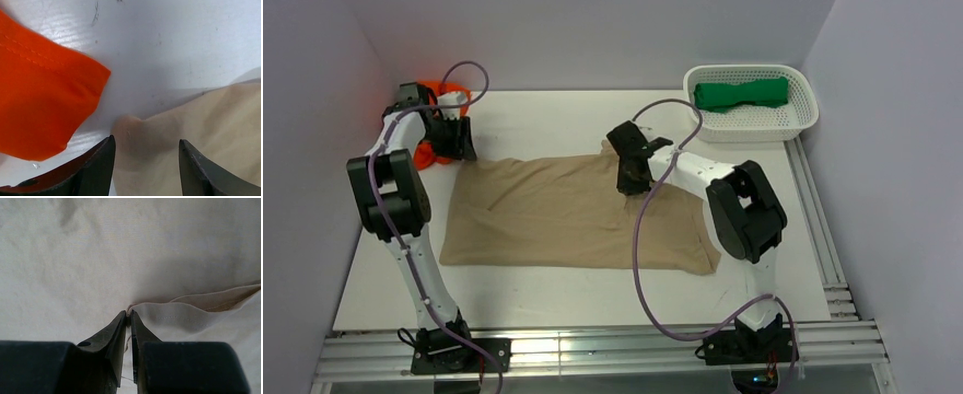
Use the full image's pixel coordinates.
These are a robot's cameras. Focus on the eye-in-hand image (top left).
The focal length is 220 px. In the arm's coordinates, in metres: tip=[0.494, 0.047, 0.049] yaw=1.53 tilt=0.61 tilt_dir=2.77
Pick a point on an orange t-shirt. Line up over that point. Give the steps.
Orange t-shirt: pixel (19, 98)
Where the gripper would land: (139, 126)
Offset right in the image ≈ -0.073 m
Offset up in the image ≈ 0.033 m
Image right, in the arm's axes = (cos(yaw), sin(yaw)) = (cos(1.53), sin(1.53)) = (0.041, 0.999)
Image up, in the arm's axes = (-sin(yaw), cos(yaw)) = (-0.999, 0.041)
Move = offset right × image right + offset up × image up = -0.073 × (0.041, 0.999) + 0.033 × (-0.999, 0.041) = (-0.036, -0.072) m
Target = tip + move = (0.494, 0.047) + (-0.036, -0.072) = (0.458, -0.025) m
Length of the move = √((-0.036)² + (-0.072)²) = 0.080 m
Lined up already (within 0.02 m)? 0.080 ≥ 0.02, so no
